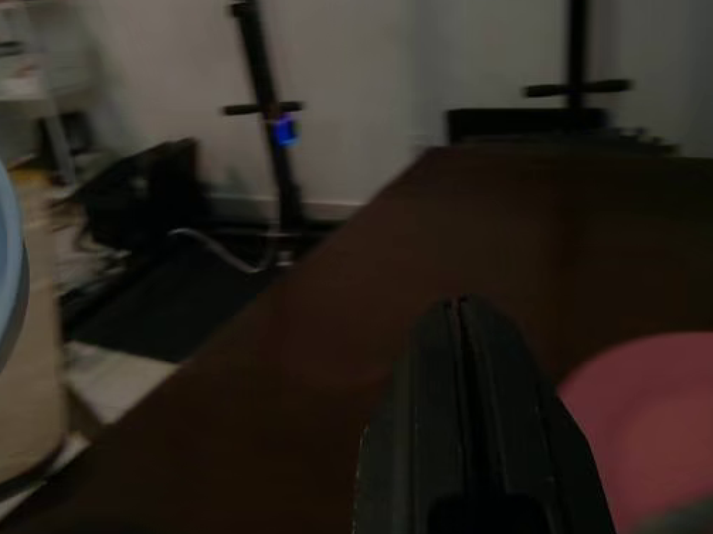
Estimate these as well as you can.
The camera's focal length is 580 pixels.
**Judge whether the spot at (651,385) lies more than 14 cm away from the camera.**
Yes

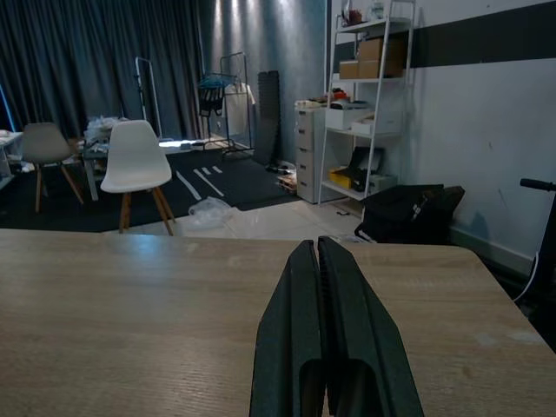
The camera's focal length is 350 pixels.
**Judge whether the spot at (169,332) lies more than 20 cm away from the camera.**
Yes

